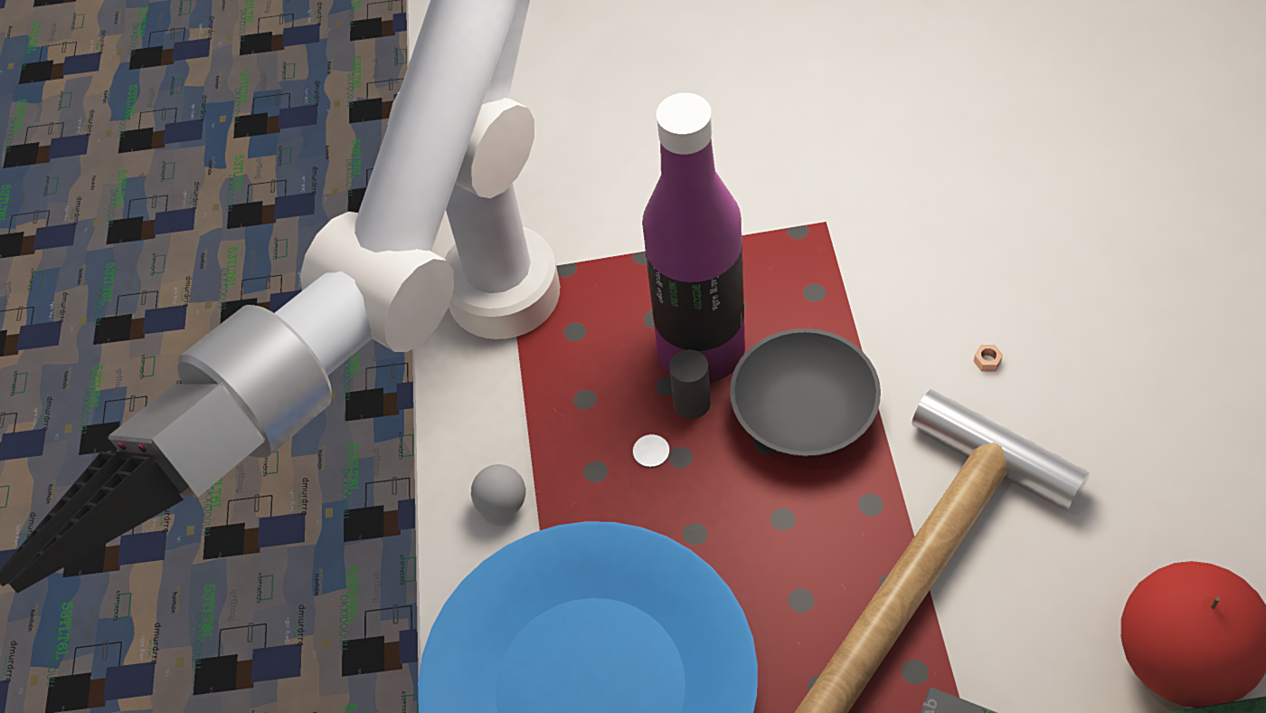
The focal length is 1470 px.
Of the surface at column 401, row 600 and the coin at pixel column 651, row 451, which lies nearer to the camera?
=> coin at pixel column 651, row 451
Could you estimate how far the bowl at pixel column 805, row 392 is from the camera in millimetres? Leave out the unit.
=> 968
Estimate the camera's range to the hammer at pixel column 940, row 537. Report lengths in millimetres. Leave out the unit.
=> 880
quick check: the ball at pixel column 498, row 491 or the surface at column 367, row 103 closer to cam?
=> ball at pixel column 498, row 491
